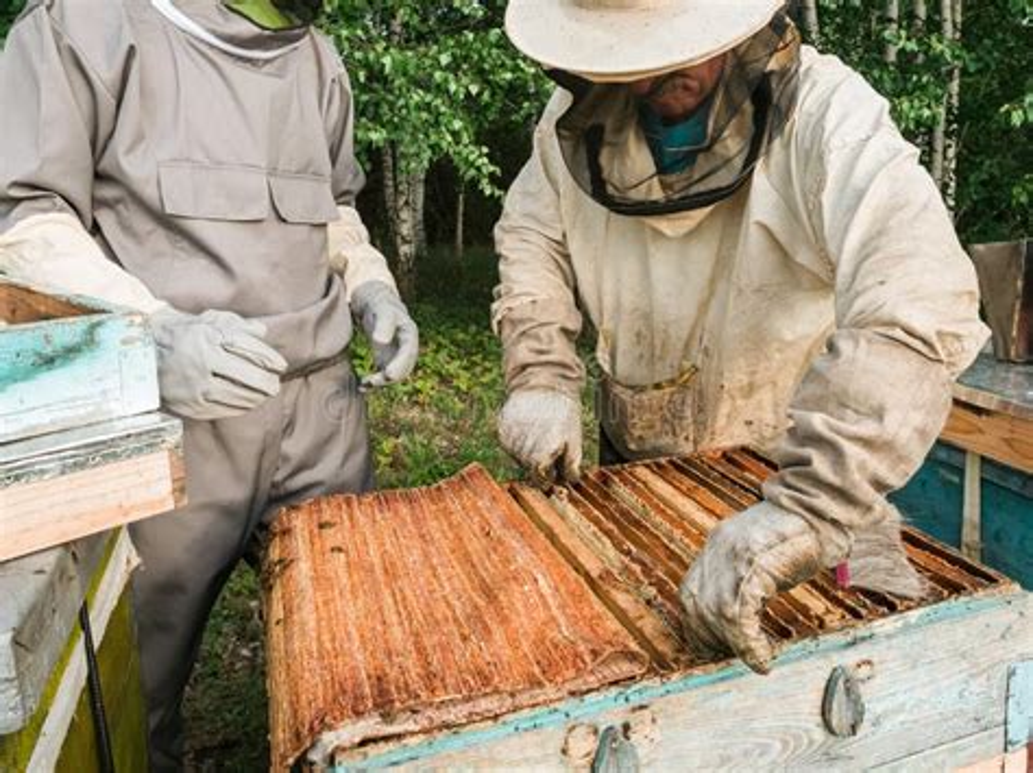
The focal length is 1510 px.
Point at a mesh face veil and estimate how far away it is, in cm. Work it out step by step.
Position in the image: (700, 162)
Edges: (574, 175), (796, 83)
Span in pixels = √((796 − 574)² + (175 − 83)²) = 240 px
Actual span ≈ 30.2 cm
Distance = focal length × actual span / span in pixels = 1510 × 30.2 / 240 = 190.0 cm
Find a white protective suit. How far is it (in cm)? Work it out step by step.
Position in the image: (755, 305)
Edges: (502, 266), (986, 336)
Span in pixels = √((986 − 502)² + (336 − 266)²) = 489 px
Actual span ≈ 62.0 cm
Distance = focal length × actual span / span in pixels = 1510 × 62.0 / 489 = 191.5 cm
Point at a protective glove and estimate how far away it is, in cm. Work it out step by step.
Position in the image: (746, 582)
Edges: (700, 656), (790, 512)
Span in pixels = √((790 − 700)² + (656 − 512)²) = 170 px
Actual span ≈ 17.2 cm
Distance = focal length × actual span / span in pixels = 1510 × 17.2 / 170 = 152.8 cm
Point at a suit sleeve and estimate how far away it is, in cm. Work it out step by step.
Position in the image: (874, 321)
Edges: (844, 556), (883, 103)
Span in pixels = √((883 − 844)² + (556 − 103)²) = 455 px
Actual span ≈ 47.8 cm
Distance = focal length × actual span / span in pixels = 1510 × 47.8 / 455 = 158.6 cm
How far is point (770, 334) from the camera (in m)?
1.99
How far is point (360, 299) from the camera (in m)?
2.30
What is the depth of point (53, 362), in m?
1.45
